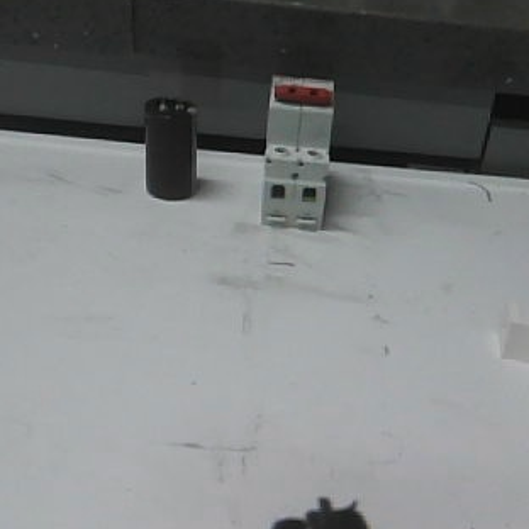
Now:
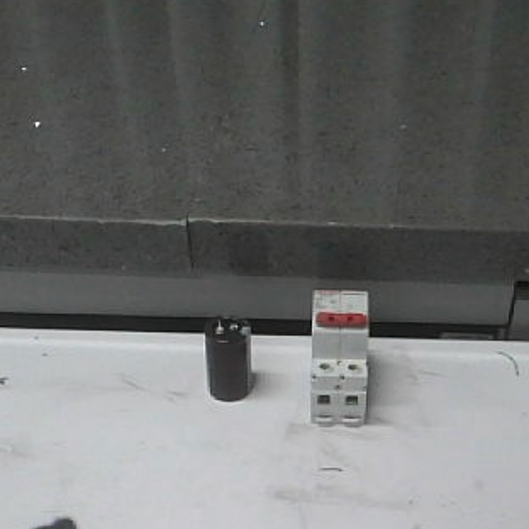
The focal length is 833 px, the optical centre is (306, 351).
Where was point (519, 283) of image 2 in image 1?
[498, 101]
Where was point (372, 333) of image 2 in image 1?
[333, 150]
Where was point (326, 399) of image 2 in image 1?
[280, 191]
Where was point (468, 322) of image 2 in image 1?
[438, 152]
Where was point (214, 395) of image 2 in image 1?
[152, 193]
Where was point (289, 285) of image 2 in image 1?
[243, 90]
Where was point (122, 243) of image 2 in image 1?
[56, 13]
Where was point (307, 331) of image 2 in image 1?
[261, 147]
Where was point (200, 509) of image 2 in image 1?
[130, 287]
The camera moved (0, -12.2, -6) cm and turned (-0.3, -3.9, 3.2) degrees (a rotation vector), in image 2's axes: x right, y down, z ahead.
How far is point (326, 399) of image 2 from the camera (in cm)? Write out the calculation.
In image 1: (280, 191)
Lens distortion: small
Corrected for the turn = (280, 191) rotated by (0.3, 3.9, -3.2) degrees = (328, 187)
Disparity in y = 187 - 399 = -212 px
Pixels from centre = 187 - 351 = -164 px
Depth = (focal length · move down - pixels from centre · move ahead) / disparity = (833 · (-12.2) - (-164) · (-6)) / (-212) = (-10162.6 - 984) / (-212) = -11146.6 / (-212) = 52.6 cm
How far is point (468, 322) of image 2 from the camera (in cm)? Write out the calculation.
In image 1: (438, 152)
Lens distortion: small
Corrected for the turn = (438, 152) rotated by (0.3, 3.9, -3.2) degrees = (485, 136)
Disparity in y = 136 - 322 = -186 px
Pixels from centre = 136 - 351 = -215 px
Depth = (focal length · move down - pixels from centre · move ahead) / disparity = (833 · (-12.2) - (-215) · (-6)) / (-186) = (-10162.6 - 1290) / (-186) = -11452.6 / (-186) = 61.6 cm
